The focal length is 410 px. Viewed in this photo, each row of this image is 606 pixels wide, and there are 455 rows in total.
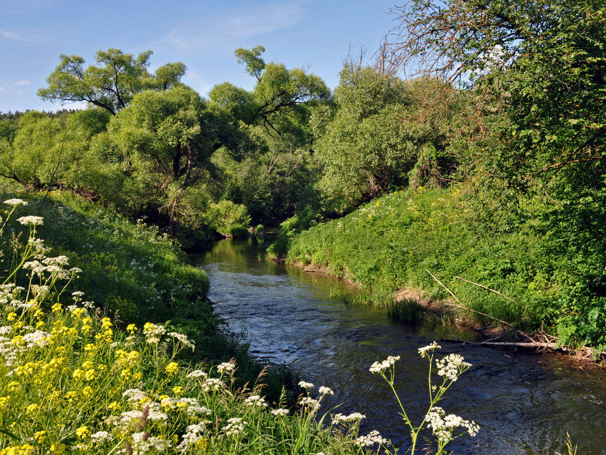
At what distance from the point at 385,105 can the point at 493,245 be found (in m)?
15.6

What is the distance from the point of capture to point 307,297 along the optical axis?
51.8 feet

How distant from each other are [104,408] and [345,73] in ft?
91.2

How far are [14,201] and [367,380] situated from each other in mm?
7027

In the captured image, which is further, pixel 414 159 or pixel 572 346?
pixel 414 159

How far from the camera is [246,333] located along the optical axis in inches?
443

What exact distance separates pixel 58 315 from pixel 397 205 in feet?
61.0

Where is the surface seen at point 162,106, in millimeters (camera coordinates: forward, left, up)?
(25504, 8804, 7579)

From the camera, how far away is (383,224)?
20.7m

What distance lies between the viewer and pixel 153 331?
452 cm

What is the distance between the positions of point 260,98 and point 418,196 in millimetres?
18418

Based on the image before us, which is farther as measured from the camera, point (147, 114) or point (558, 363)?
point (147, 114)

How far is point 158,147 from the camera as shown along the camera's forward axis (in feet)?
84.3

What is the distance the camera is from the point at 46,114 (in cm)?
4566

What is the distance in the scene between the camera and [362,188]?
26.6 metres

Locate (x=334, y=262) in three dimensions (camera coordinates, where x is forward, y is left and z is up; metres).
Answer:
(20.50, -1.59, -1.76)

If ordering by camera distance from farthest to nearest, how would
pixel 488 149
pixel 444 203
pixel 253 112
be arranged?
1. pixel 253 112
2. pixel 444 203
3. pixel 488 149

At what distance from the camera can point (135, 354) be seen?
3677 mm

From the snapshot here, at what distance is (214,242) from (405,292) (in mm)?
24604

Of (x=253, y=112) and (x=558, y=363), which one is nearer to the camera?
(x=558, y=363)

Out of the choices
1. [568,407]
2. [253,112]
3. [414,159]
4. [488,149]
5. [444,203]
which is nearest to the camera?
[568,407]

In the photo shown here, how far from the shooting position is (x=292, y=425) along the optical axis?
4.80 meters

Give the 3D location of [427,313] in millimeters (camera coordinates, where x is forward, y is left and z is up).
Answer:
(12917, -3927, -2733)
